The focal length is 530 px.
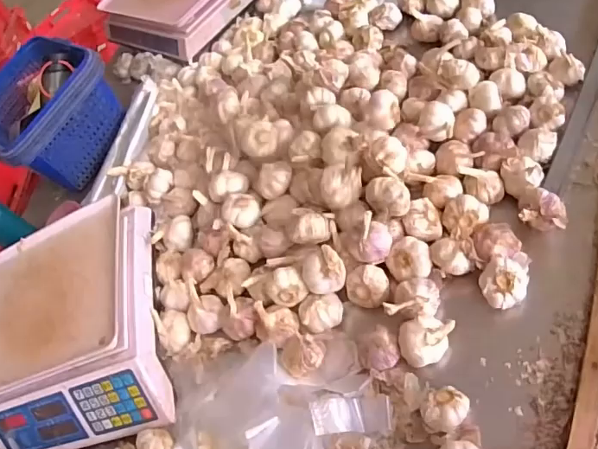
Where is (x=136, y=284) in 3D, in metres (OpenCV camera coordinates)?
(-0.212, 0.072, 0.667)

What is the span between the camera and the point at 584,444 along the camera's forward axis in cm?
43.8

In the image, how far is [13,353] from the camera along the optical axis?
2.121 ft

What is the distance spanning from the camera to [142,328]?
2.072 ft

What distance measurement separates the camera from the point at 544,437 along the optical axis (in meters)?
0.476

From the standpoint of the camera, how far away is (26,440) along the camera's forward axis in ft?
2.157

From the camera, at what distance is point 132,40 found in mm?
1033

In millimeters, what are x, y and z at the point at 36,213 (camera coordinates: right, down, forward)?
(-545, -40, 1004)

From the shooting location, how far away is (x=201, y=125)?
830mm

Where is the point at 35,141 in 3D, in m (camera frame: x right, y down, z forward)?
(-0.434, -0.149, 0.790)

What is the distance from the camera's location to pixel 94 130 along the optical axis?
0.887 m

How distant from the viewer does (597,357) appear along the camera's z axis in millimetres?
480
